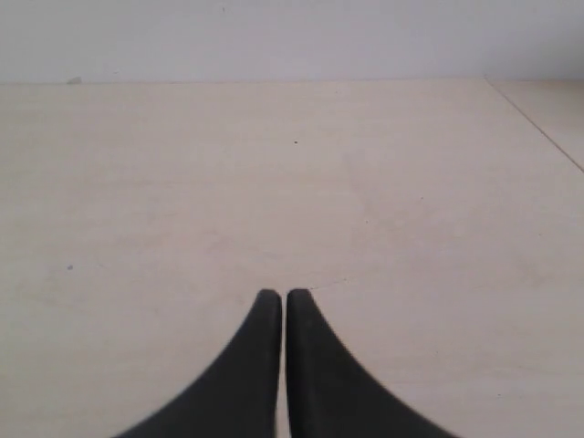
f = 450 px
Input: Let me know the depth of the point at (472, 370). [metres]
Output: 0.292 m
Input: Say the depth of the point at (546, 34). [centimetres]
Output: 64.4 cm
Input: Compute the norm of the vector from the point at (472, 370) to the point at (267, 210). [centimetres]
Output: 21.1 cm
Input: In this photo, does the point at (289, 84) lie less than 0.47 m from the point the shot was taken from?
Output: No
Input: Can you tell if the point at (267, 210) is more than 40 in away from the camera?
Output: No
